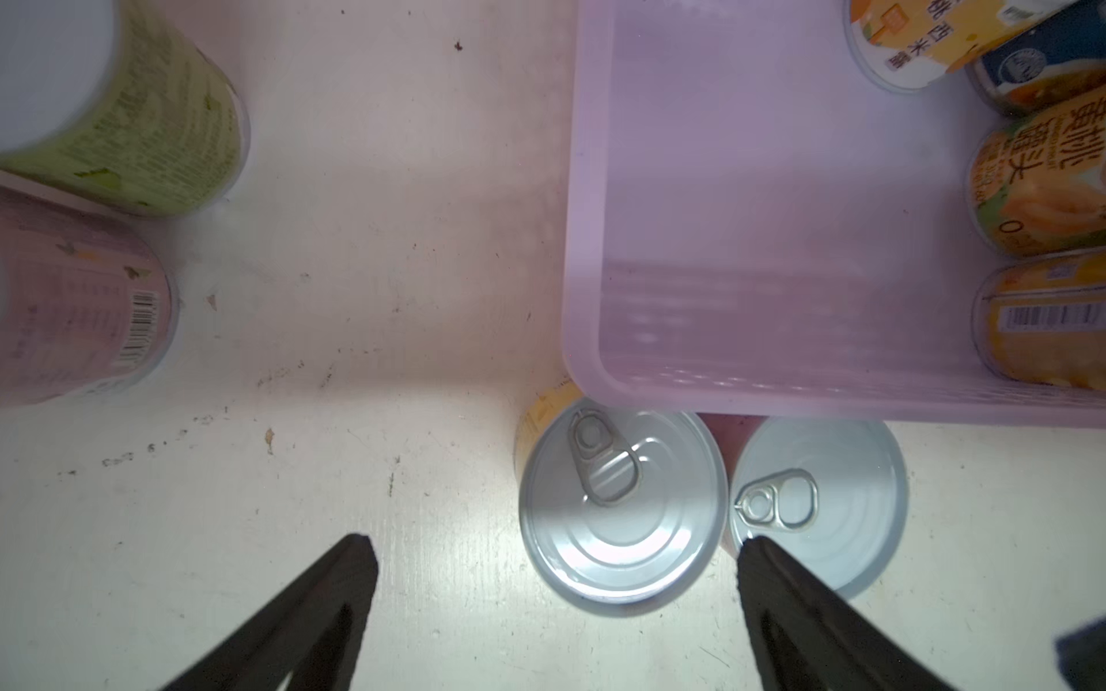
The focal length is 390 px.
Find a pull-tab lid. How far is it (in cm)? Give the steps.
Location: (624, 478)
Edge pixels: (519, 496), (724, 524)
Apparent size = sqrt((724 - 519)^2 + (524 - 496)^2) = 207 px
Physical size ≈ 7.7 cm
Distance = focal length * physical size / apparent size = 390 * 7.7 / 207 = 14.5 cm
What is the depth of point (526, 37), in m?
0.191
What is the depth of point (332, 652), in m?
0.085
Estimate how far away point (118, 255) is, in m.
0.146
